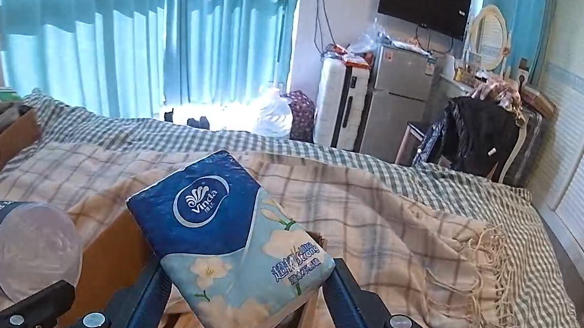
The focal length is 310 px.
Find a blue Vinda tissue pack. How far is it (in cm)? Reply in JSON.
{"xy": [241, 261], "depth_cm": 10.6}
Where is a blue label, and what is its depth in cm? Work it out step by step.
Position in the image: (197, 204)
Edge pixels: (175, 218), (228, 184)
Apparent size = √((228 − 175)² + (218 − 184)²) = 63 px
Physical size ≈ 2.5 cm
Distance = focal length × physical size / apparent size = 310 × 2.5 / 63 = 12.3 cm
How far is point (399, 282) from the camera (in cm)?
34.8
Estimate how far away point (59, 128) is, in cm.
64.9
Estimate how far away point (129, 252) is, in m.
0.334
